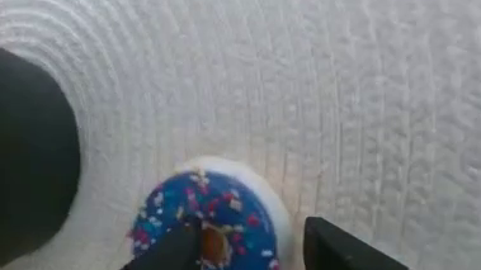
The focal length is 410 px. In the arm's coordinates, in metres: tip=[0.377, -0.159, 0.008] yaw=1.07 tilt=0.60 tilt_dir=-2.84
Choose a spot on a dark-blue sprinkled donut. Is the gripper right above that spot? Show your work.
Dark-blue sprinkled donut: pixel (207, 255)
Going straight down, the gripper lands at: (252, 247)
Error right in the image: about -0.009 m
Error up in the image: about -0.002 m
Image right, in the arm's axes = (cos(yaw), sin(yaw)) = (cos(1.07), sin(1.07)) = (0.480, 0.877)
Image up, in the arm's axes = (-sin(yaw), cos(yaw)) = (-0.877, 0.480)
Move = error right * image right + error up * image up = -0.009 * (0.480, 0.877) + (-0.002) * (-0.877, 0.480) = (-0.003, -0.009) m
Target = tip + move = (0.377, -0.159) + (-0.003, -0.009) = (0.374, -0.168) m
Distance to move = sqrt((-0.003)^2 + (-0.009)^2) = 0.009 m
Lined up (within 0.02 m)? 0.009 < 0.02, so yes
